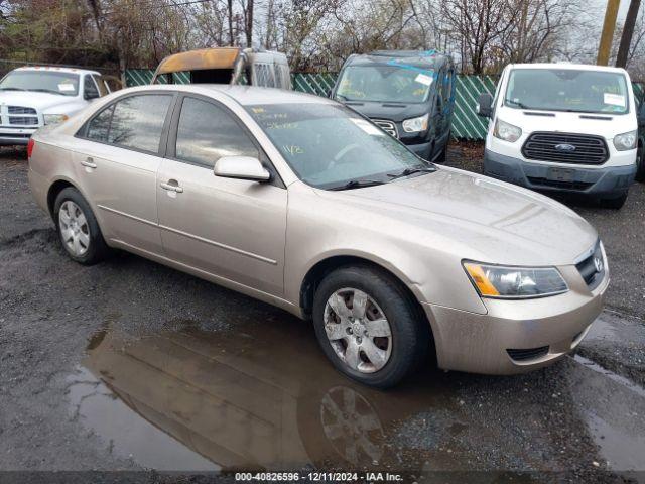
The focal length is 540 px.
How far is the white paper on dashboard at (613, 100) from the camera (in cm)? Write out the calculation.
Endpoints: (603, 98), (625, 101)
Real span ≈ 31.5 cm
Span in pixels = √((625 − 603)² + (101 − 98)²) = 22 px
Distance from the camera = focal length × real span ÷ span in pixels = 540 × 31.5 ÷ 22 = 773.2 cm
